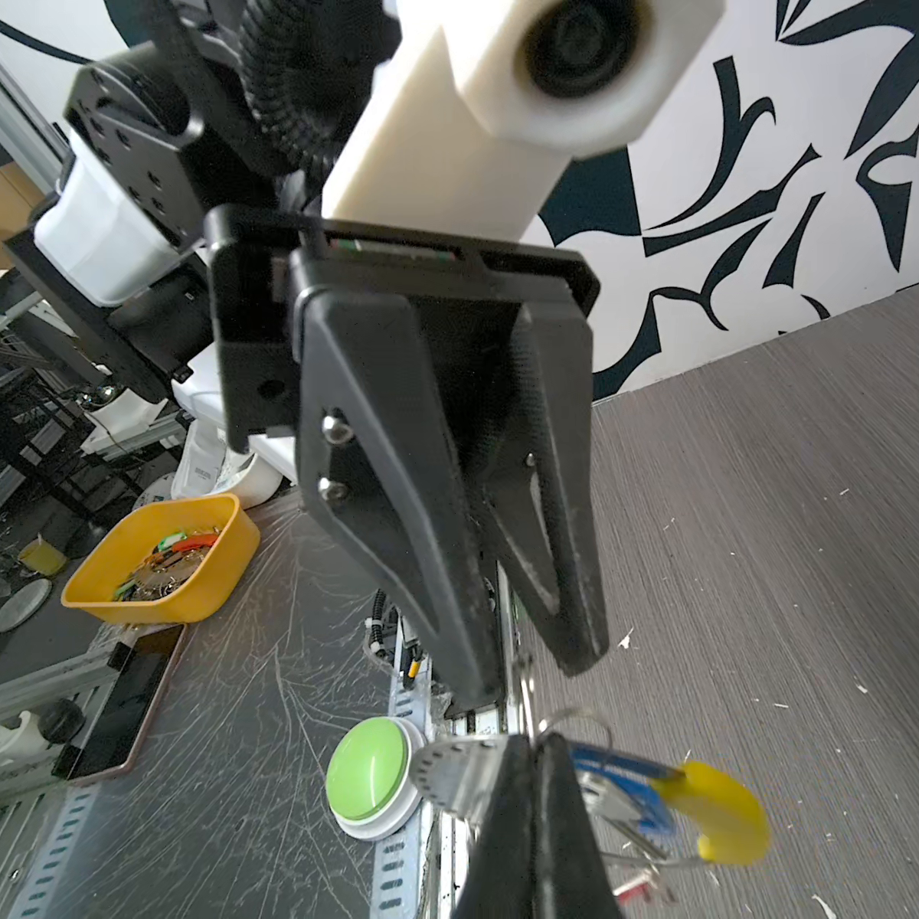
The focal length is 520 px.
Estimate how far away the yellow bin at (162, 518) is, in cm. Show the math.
True size ≈ 25.6 cm
Edge pixels: (73, 575), (254, 552)
Size in the image = √((254 - 73)² + (575 - 552)²) = 182 px
Distance = focal length × true size / size in the image = 520 × 25.6 / 182 = 73.1 cm
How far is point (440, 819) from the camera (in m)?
0.41
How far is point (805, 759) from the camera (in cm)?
35.8
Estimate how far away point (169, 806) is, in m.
0.49
